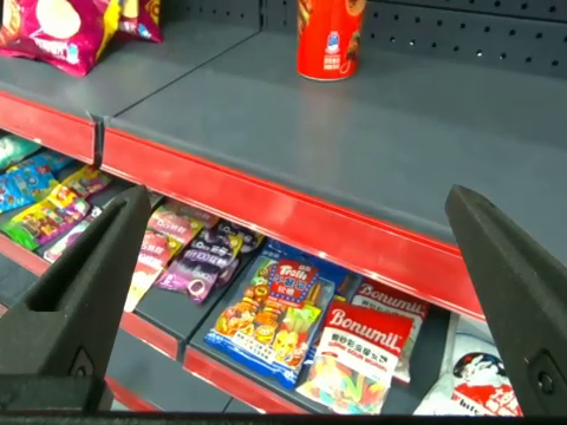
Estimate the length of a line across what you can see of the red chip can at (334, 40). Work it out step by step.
Real size ≈ 6.1 cm
Edge pixels: (299, 40), (359, 40)
Size in pixels = 359 - 299 = 60 px
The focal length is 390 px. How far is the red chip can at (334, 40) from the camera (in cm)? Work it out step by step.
Distance from the camera = focal length · real size / size in pixels = 390 · 6.1 / 60 = 39.6 cm
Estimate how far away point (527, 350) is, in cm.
8.3
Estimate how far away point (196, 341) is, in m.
0.651
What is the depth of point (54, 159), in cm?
104.2
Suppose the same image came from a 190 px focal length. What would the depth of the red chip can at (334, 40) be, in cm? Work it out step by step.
Distance from the camera = focal length · real size / size in pixels = 190 · 6.1 / 60 = 19.3 cm
